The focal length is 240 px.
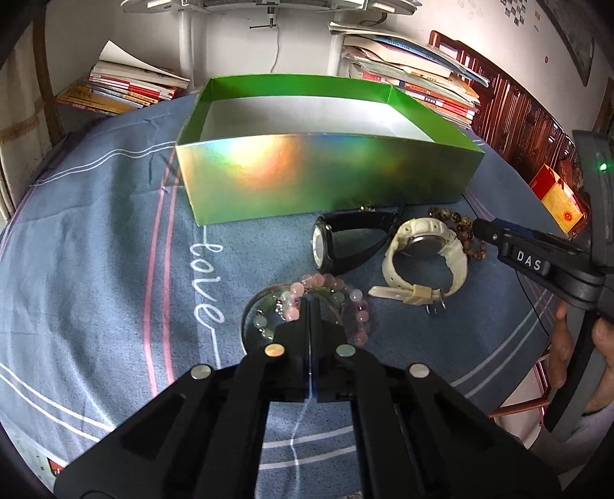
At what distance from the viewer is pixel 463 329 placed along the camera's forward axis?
142 mm

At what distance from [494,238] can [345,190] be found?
132 mm

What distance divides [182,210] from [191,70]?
435 mm

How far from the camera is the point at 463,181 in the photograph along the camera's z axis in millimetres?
206

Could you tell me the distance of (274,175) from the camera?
0.507 ft

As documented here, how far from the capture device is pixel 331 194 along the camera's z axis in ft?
0.599

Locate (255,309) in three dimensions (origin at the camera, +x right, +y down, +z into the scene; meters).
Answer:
(-0.031, 0.039, 0.134)

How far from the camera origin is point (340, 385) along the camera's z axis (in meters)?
0.067

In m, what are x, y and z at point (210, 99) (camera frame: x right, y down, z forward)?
(-0.122, -0.184, 0.241)

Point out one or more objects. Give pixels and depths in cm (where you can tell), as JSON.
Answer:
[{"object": "blue cloth", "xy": [96, 249]}, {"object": "small round mirror", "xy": [253, 326]}, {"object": "green box", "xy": [325, 173], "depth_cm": 16.3}, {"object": "pink bead bracelet", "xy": [337, 291]}]

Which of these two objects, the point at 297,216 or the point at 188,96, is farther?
the point at 188,96

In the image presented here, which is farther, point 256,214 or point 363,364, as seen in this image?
point 256,214

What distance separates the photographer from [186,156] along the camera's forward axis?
123mm

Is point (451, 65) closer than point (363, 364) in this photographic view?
No

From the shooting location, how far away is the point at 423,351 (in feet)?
0.432

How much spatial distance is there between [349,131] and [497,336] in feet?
1.009

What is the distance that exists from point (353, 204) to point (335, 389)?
158 millimetres

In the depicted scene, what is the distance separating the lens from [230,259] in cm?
16.2
